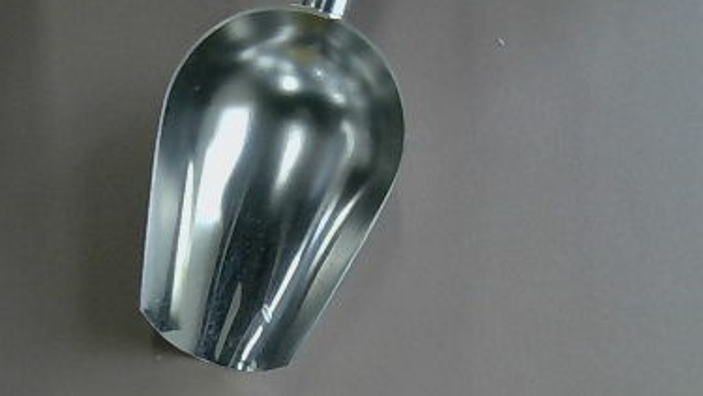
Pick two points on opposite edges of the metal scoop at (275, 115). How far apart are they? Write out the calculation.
Physical span ≈ 9.2 cm
Endpoints: (166, 101), (402, 133)
Apparent span = sqrt((402 - 166)^2 + (133 - 101)^2) = 238 px
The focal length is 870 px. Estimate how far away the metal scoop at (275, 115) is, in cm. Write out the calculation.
Depth = focal length * physical span / apparent span = 870 * 9.2 / 238 = 33.6 cm
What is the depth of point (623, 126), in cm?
37.8
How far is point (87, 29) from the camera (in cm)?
38.3
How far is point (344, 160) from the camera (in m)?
0.346
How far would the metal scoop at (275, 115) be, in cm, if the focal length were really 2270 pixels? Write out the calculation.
Depth = focal length * physical span / apparent span = 2270 * 9.2 / 238 = 87.7 cm
